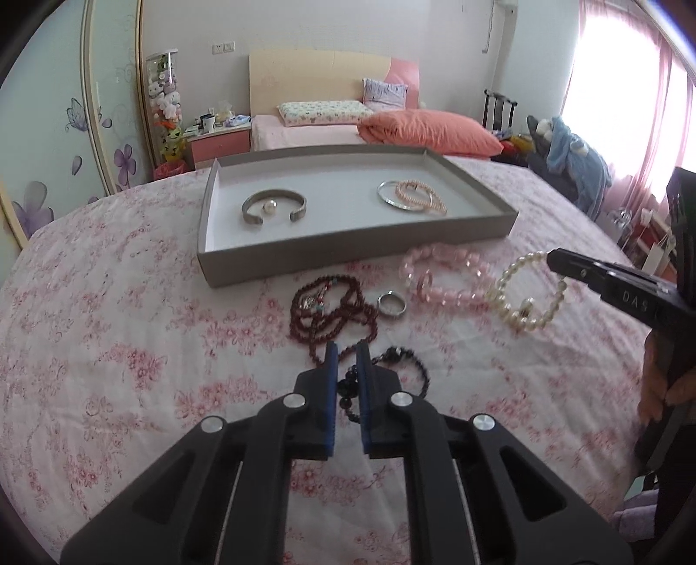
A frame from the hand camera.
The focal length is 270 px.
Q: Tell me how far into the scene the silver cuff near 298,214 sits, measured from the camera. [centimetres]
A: 25.0 centimetres
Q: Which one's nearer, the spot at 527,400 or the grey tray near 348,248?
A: The spot at 527,400
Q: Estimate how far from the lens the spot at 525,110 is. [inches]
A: 73.3 inches
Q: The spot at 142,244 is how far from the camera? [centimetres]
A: 21.8 centimetres
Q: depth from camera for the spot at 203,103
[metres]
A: 1.497 metres
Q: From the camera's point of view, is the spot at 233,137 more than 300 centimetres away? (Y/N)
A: N
